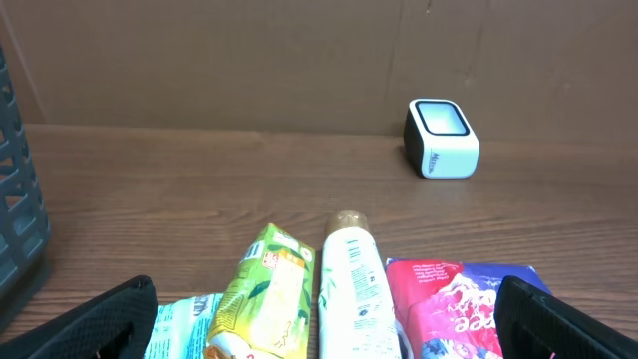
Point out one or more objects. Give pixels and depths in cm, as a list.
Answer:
- teal packet (180, 324): 23.8 cm
- basket (20, 200): 24.7 cm
- scanner (441, 138): 48.0 cm

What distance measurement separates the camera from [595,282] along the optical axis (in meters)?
0.334

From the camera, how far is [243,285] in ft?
0.783

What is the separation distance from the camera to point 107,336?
0.075 meters

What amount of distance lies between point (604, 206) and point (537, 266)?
0.212 metres

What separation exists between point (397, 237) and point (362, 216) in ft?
0.250

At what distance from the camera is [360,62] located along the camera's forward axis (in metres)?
0.571

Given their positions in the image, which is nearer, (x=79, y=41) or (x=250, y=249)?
(x=250, y=249)

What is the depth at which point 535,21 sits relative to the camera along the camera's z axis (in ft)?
1.788

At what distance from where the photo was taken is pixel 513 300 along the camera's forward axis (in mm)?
79

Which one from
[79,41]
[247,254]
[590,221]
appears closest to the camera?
[247,254]

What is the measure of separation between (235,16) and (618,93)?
2.363 ft

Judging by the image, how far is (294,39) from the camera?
55.1 cm

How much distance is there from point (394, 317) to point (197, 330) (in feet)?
0.468

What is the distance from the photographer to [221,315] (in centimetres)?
21.8

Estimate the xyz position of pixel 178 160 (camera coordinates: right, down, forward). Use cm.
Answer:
(-22.0, -3.2, 50.3)

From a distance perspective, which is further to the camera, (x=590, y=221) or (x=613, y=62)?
(x=613, y=62)

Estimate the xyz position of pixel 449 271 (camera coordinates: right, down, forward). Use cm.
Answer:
(10.0, 7.1, 25.1)
